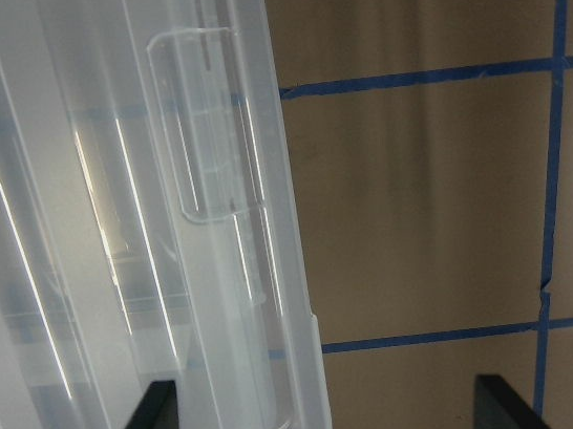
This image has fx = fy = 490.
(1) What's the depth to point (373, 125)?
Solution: The depth is 40.3 cm.
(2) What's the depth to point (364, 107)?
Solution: The depth is 39.8 cm.
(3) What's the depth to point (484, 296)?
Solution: The depth is 45.3 cm.
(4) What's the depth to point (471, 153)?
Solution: The depth is 41.2 cm.
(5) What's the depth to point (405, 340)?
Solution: The depth is 46.5 cm.
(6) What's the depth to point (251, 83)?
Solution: The depth is 22.3 cm.
